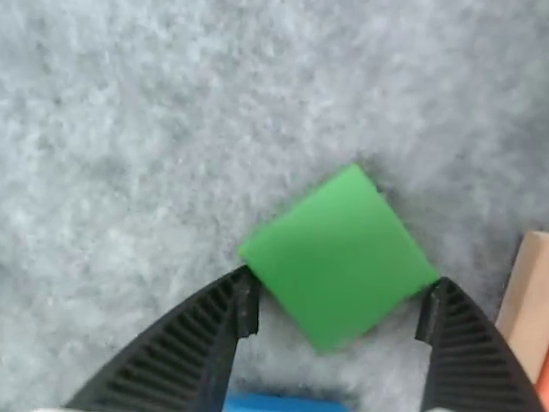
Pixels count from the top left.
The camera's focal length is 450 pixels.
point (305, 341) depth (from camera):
5 inches
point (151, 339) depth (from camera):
4 inches
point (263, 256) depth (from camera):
4 inches
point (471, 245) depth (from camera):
5 inches
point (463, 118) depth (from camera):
4 inches
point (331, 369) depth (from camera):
5 inches
